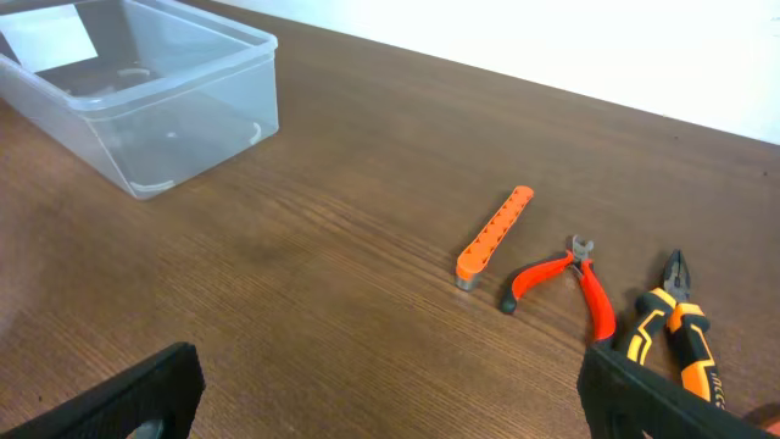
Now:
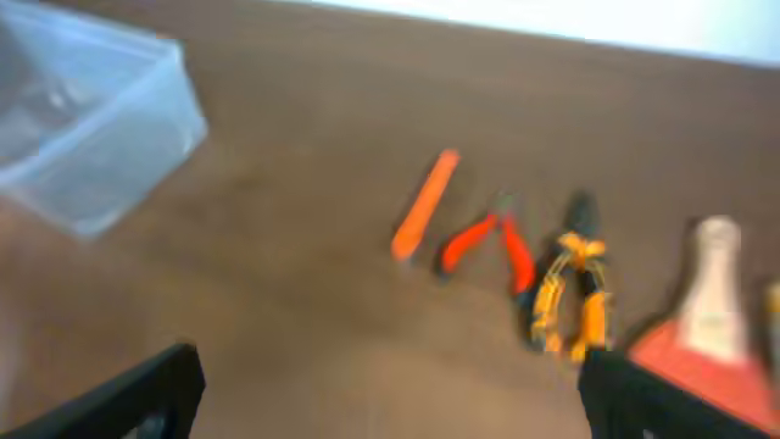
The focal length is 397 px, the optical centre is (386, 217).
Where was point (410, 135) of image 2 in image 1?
[481, 167]
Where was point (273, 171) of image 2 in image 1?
[336, 174]
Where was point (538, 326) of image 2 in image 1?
hidden
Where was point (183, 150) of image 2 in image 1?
[251, 139]
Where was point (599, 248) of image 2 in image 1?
[696, 310]
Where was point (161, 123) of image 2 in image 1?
[239, 105]
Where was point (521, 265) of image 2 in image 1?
[602, 310]
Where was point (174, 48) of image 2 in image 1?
[273, 37]
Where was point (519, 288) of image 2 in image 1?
[601, 334]
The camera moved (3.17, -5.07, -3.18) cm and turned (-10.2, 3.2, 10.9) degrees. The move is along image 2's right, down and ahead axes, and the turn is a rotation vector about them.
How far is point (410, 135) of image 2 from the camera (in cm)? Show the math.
Match in image 1: (481, 167)
Lens distortion: small
With the camera's turn undone = (481, 167) rotated by (10.2, -3.2, -10.9) degrees = (443, 78)
Parallax in y = 78 - 135 = -57 px
Pixels from centre = 78 - 217 = -139 px
Depth = (focal length × move down - pixels from centre × move ahead) / parallax = (397 × (-5.07) - (-139) × (-3.18)) / (-57) = (-2012.79 - 442.02) / (-57) = -2454.81 / (-57) = 43.1 cm
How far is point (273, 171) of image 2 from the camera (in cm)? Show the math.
Match in image 1: (336, 174)
Lens distortion: small
With the camera's turn undone = (336, 174) rotated by (10.2, -3.2, -10.9) degrees = (297, 113)
Parallax in y = 113 - 171 = -58 px
Pixels from centre = 113 - 217 = -104 px
Depth = (focal length × move down - pixels from centre × move ahead) / parallax = (397 × (-5.07) - (-104) × (-3.18)) / (-58) = (-2012.79 - 330.72) / (-58) = -2343.51 / (-58) = 40.4 cm
